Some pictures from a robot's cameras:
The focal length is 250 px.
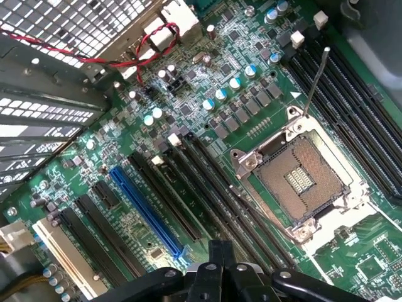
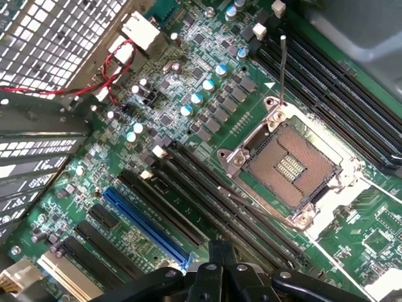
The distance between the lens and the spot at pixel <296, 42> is 18.8 cm.
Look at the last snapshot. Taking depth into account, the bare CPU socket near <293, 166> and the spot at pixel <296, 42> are 9.6 cm apart.
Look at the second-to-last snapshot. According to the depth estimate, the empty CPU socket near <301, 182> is 19.9 cm from the camera.
